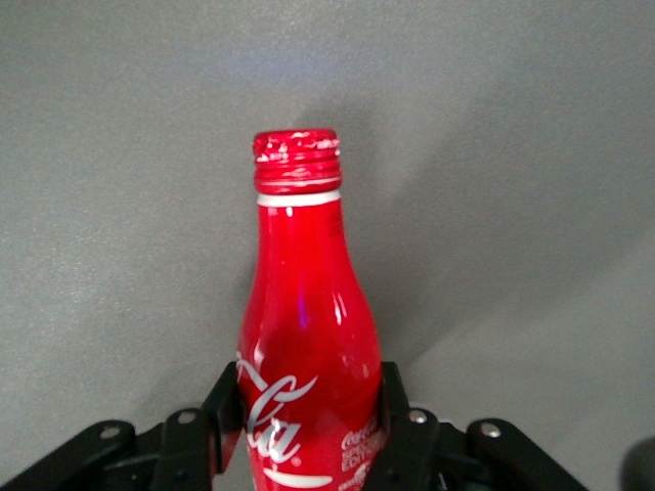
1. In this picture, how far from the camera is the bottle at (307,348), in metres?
0.112 metres
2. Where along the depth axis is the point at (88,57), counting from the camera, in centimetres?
13.4 centimetres
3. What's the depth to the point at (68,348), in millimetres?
155 millimetres
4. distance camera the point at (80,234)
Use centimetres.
14.6 centimetres
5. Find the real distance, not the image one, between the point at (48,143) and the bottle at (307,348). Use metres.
0.117 metres
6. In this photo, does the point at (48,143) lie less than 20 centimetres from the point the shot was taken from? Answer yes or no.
Yes
